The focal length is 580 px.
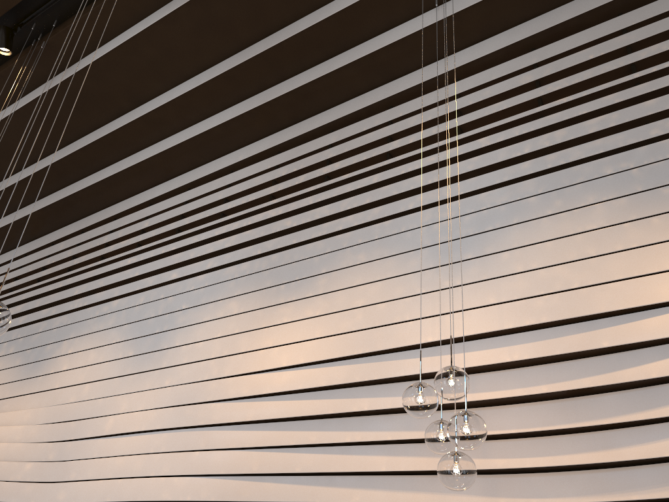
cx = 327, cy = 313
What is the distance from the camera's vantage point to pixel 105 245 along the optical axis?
6513 mm

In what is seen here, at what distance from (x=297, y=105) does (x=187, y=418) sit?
2920mm

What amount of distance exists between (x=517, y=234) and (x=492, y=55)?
1.71m

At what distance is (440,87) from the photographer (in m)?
4.72

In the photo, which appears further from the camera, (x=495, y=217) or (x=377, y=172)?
(x=377, y=172)

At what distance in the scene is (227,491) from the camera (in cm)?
400

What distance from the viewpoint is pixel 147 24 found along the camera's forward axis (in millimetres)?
5064

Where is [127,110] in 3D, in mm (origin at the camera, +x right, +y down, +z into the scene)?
(-2066, -2090, 5928)

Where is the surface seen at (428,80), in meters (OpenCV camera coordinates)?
(0.81, -1.88, 4.66)

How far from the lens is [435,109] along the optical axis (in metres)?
4.57

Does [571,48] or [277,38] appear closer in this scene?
[571,48]

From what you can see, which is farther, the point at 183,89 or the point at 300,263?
the point at 183,89

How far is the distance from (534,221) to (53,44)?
4801 mm

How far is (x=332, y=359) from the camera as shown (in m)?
3.94

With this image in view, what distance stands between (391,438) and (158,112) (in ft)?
13.2

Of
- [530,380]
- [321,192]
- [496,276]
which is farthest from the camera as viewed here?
[321,192]

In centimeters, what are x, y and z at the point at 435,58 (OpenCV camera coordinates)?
(88, -207, 468)

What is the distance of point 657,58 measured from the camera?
373 centimetres

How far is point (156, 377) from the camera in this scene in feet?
15.8

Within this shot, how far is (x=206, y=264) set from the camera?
5.13 metres

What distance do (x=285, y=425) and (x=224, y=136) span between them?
10.1 ft

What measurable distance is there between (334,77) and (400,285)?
2.16m

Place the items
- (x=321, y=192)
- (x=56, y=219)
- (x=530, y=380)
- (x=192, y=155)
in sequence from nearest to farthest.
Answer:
(x=530, y=380), (x=321, y=192), (x=192, y=155), (x=56, y=219)
